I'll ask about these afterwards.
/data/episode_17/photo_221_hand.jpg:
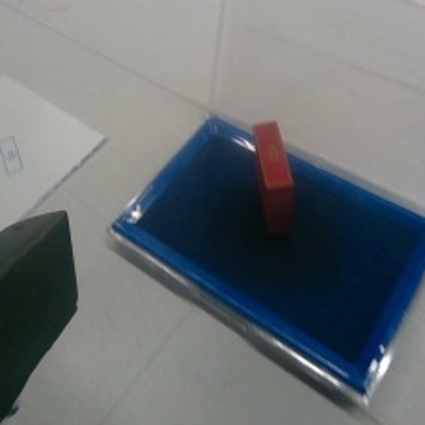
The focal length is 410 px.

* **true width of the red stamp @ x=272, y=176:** 0.5 inches.
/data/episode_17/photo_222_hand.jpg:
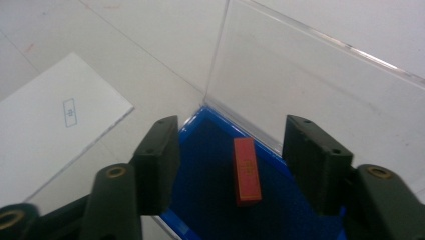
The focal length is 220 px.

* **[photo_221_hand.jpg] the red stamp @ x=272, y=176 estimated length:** 2.0 inches.
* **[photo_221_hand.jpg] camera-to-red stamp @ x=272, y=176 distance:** 6.1 inches.
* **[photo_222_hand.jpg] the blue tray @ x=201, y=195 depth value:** 5.7 inches.
